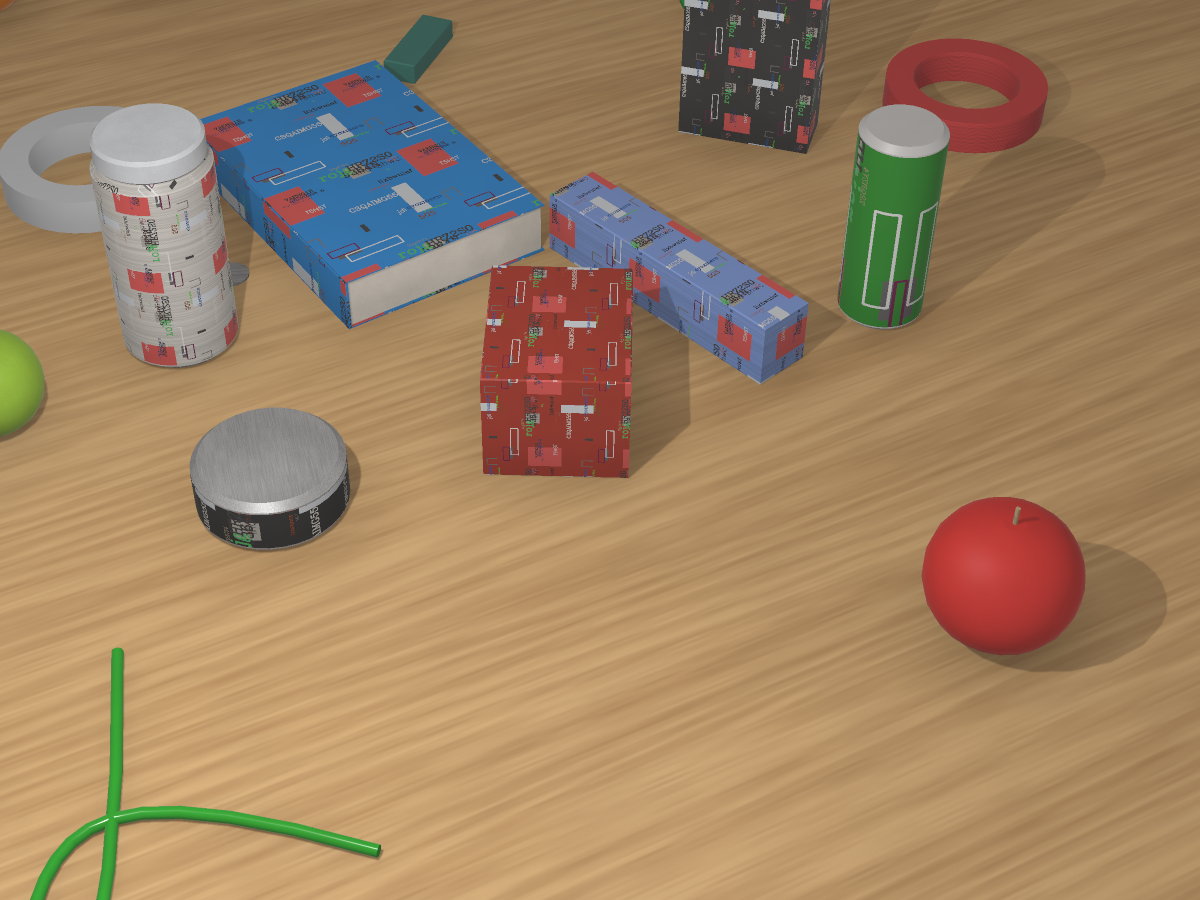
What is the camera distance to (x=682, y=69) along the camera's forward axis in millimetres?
1299

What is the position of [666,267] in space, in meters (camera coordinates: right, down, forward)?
(0.040, -0.111, 1.147)

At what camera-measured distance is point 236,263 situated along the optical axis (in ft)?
3.974

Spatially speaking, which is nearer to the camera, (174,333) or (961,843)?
(961,843)

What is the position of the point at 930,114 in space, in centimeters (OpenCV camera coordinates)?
(19.4, -19.7, 110.9)

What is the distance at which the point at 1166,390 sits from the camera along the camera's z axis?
1135 millimetres

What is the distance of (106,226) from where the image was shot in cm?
107.4

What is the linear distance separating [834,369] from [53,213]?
0.514 meters

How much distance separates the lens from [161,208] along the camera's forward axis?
105.3 cm

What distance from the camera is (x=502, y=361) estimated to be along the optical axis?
1.035 metres

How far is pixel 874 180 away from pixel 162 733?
50.8 cm

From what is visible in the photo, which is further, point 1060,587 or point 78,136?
point 78,136

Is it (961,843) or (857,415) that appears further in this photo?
(857,415)

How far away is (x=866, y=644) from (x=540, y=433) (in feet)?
0.704

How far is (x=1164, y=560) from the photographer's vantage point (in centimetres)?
102.9

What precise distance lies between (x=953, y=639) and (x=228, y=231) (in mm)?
553

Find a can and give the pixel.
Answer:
[270,478]

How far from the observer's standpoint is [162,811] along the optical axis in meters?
0.890
